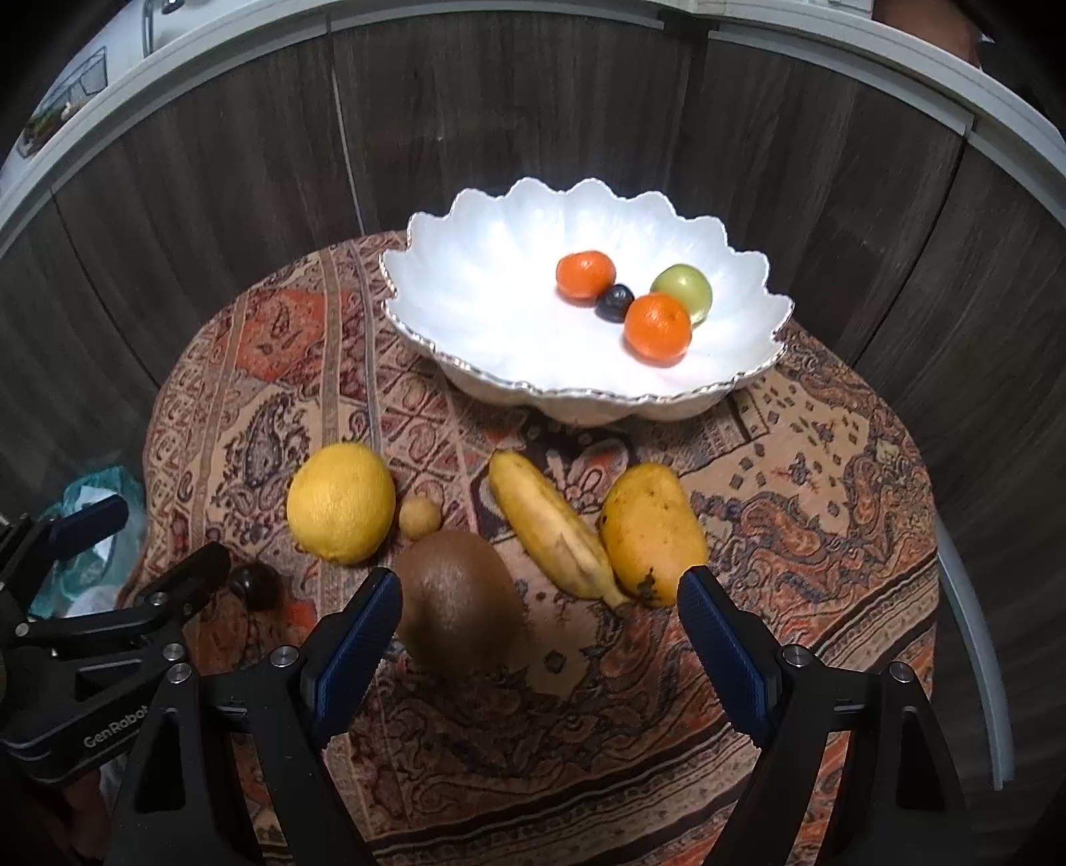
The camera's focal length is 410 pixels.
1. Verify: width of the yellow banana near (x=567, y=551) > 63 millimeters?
no
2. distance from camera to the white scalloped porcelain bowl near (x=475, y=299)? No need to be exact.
301 millimeters
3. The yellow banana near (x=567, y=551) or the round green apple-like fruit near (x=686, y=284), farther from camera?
the round green apple-like fruit
